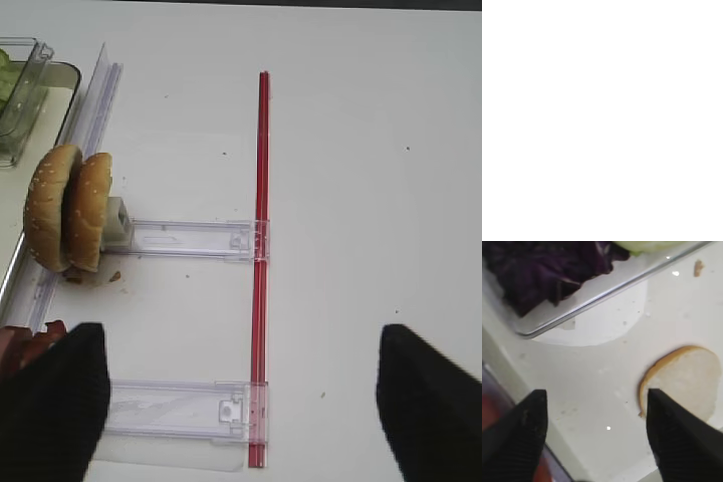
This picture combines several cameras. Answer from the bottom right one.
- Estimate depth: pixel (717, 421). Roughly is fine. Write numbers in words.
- Eleven inches
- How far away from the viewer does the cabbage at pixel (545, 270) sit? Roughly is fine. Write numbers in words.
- Six inches
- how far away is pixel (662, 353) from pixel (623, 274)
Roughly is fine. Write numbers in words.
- Three inches
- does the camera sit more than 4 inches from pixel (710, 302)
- Yes
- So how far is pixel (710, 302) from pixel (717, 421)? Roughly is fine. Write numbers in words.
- Six inches
